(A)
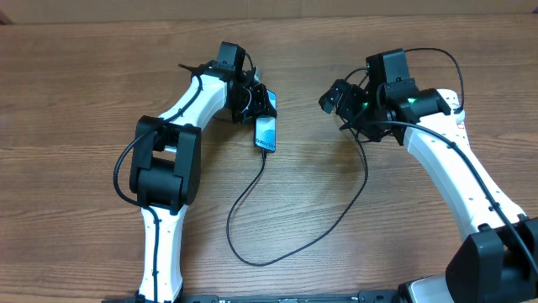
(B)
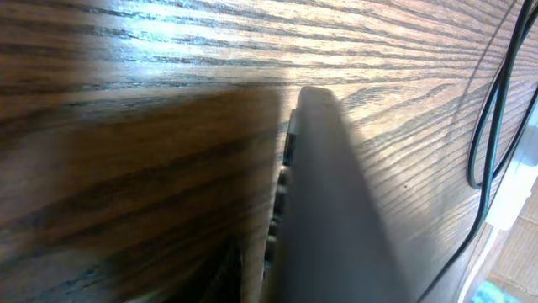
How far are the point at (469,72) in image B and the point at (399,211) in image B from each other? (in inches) 3.9 inches
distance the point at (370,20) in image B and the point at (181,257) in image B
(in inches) 4.2 inches
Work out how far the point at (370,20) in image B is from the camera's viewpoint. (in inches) 4.0 inches
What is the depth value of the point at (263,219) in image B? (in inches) 4.0 inches
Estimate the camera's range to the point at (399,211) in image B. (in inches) 7.2 inches
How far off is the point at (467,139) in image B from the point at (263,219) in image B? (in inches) 8.0 inches
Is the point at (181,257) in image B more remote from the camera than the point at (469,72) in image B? No
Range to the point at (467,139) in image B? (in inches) 8.6 inches
